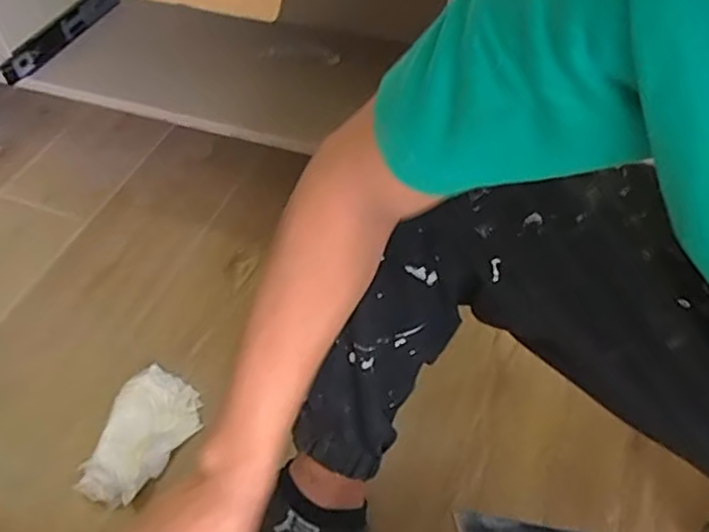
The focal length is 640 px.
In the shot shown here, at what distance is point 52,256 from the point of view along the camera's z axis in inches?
40.10

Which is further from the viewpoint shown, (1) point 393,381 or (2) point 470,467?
(2) point 470,467

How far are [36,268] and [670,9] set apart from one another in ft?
3.31

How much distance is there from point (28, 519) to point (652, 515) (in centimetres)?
74.2

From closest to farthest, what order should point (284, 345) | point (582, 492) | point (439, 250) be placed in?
point (284, 345), point (439, 250), point (582, 492)

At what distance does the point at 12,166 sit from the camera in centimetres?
113.3

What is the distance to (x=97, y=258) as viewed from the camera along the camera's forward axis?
1027mm

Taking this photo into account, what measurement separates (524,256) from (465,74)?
20.6 cm

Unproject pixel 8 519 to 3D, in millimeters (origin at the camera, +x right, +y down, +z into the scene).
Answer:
(-420, 307, 771)

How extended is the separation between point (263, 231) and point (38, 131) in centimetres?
50.9

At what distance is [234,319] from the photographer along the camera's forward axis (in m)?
0.94

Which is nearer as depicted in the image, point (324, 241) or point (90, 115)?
point (324, 241)

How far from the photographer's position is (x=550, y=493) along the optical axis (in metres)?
0.77

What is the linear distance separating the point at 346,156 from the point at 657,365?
0.859ft

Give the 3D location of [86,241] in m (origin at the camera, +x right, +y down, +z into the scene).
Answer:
(-0.446, -0.041, 1.043)

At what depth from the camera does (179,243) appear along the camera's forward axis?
3.421ft

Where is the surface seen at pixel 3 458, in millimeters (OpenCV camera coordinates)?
(-441, 240, 795)

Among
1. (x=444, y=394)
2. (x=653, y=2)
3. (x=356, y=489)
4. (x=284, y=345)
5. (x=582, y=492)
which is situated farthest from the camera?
(x=444, y=394)

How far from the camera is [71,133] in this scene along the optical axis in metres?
1.18

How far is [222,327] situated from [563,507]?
0.51m

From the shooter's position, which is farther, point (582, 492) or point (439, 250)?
point (582, 492)

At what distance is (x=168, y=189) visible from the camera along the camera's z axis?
113.1 cm

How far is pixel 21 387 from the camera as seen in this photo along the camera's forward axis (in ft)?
2.78
